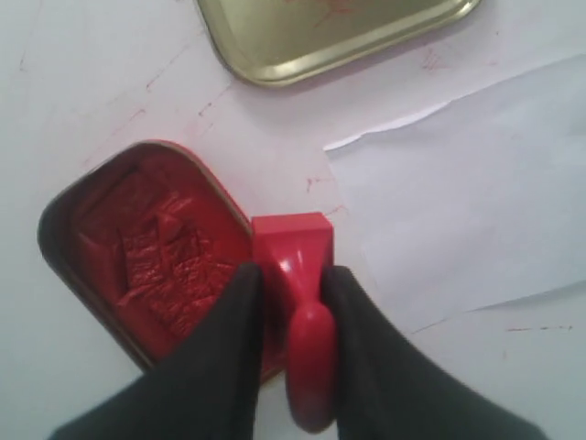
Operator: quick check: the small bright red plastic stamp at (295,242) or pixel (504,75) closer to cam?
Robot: small bright red plastic stamp at (295,242)
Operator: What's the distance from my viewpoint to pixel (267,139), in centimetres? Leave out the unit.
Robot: 22.9
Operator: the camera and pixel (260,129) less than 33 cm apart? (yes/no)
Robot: Yes.
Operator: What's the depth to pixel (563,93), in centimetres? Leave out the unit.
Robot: 23.1
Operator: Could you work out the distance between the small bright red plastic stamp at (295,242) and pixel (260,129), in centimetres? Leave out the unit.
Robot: 12.3
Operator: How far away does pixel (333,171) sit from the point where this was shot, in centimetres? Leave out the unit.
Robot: 23.2
